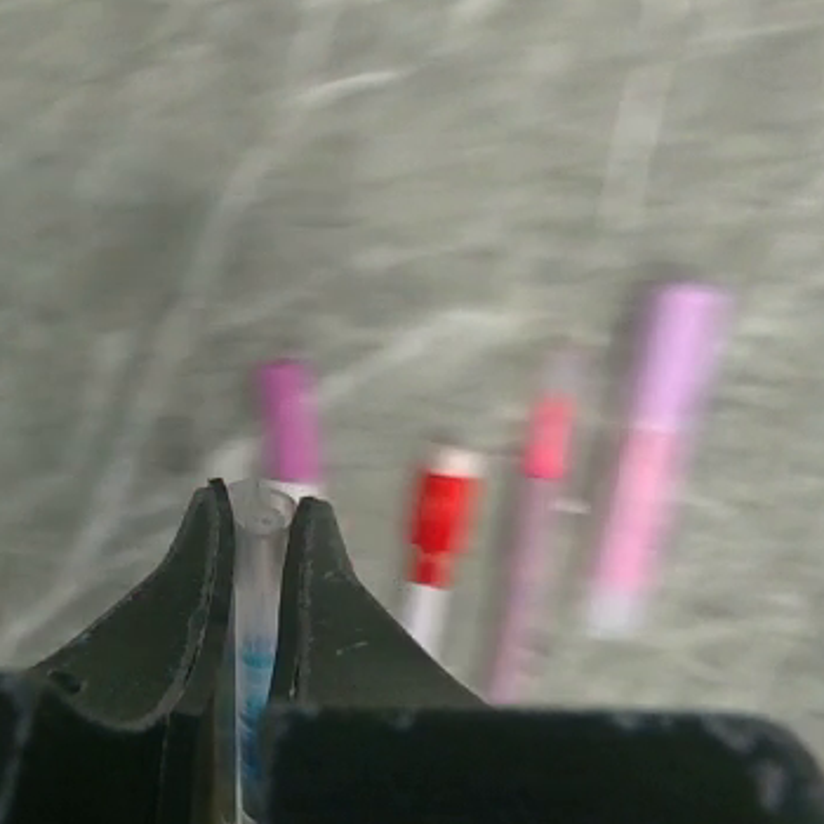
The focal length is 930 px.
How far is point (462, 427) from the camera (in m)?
0.269
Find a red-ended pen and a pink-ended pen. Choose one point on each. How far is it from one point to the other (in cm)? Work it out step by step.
Red-ended pen: pixel (450, 472), depth ~ 25.8 cm
Pink-ended pen: pixel (686, 314), depth ~ 27.5 cm
Difference across the image ~ 8.6 cm
Depth difference = 27.5 - 25.8 = 1.7 cm
Straight-line distance = sqrt(difference across the image**2 + depth difference**2) = sqrt(8.6**2 + 1.7**2) = 8.8 cm
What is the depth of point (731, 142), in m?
0.291
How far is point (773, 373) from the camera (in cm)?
32.7
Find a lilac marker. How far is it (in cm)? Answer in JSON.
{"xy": [295, 460], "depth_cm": 24.0}
